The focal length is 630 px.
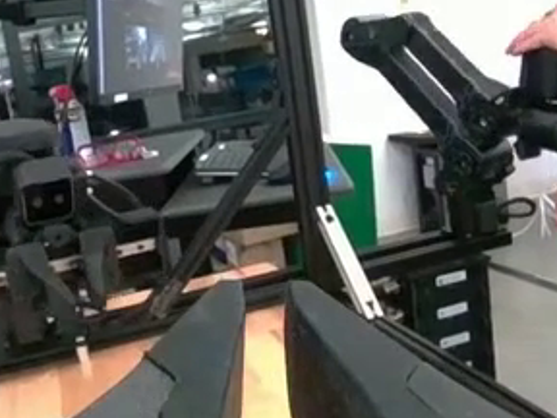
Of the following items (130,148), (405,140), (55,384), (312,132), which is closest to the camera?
(55,384)

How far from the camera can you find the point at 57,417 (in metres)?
0.58

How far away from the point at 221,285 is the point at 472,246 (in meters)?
0.81

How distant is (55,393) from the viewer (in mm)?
624

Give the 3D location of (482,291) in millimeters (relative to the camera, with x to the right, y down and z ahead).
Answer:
(269, 110, 878)

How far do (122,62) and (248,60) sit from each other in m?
2.30

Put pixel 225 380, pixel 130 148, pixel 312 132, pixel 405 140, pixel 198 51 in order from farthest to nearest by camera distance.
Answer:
1. pixel 198 51
2. pixel 405 140
3. pixel 130 148
4. pixel 312 132
5. pixel 225 380

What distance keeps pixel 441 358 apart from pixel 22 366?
45.3cm

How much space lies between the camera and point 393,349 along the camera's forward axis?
7.8 cm

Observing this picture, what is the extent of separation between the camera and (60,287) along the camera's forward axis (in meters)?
0.49

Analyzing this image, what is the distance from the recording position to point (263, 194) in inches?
45.38

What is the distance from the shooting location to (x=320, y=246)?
0.79 m

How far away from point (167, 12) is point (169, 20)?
0.03 meters

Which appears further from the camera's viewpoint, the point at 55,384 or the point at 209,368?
the point at 55,384

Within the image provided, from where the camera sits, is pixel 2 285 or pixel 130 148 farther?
pixel 130 148

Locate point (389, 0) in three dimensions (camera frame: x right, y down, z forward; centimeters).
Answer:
(45.0, -86.1, 264.3)

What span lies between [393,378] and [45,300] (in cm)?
48.7

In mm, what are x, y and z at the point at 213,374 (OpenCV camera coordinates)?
(-7, 18, 69)

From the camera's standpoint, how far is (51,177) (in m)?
0.53

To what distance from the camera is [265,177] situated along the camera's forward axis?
120.9 cm

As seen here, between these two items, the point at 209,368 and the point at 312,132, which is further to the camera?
the point at 312,132

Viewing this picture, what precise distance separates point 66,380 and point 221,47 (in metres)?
2.83

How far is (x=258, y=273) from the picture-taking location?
0.87 metres
